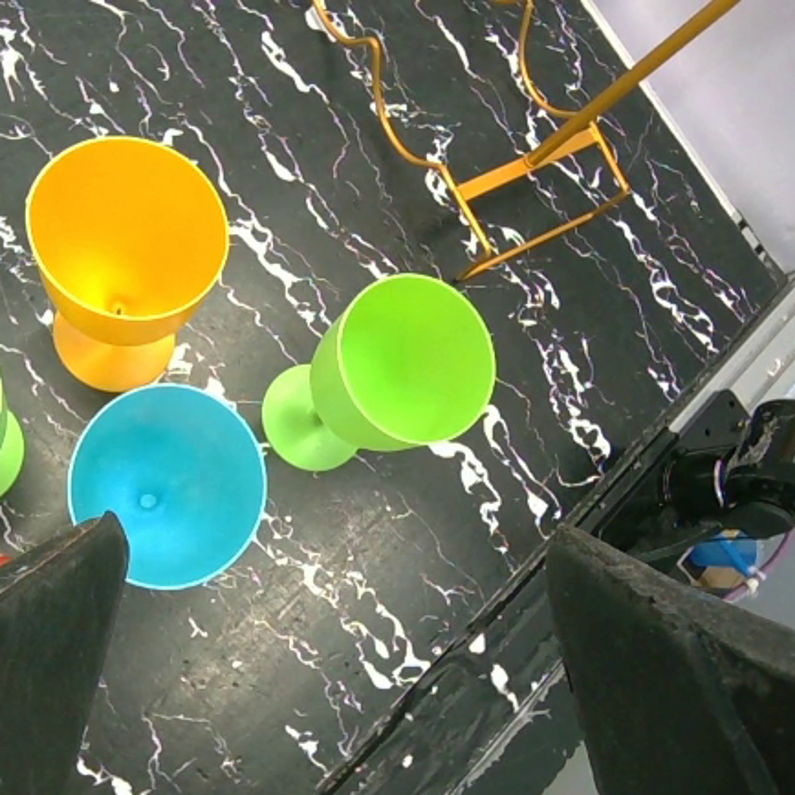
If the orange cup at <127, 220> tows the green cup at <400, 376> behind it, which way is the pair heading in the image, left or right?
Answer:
left
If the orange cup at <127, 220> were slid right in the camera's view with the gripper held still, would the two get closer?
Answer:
yes
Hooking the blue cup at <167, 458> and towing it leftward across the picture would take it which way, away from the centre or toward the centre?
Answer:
away from the centre
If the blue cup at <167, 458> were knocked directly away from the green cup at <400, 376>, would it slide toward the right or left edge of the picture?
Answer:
left
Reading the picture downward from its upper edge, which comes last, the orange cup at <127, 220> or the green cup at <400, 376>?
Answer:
the green cup
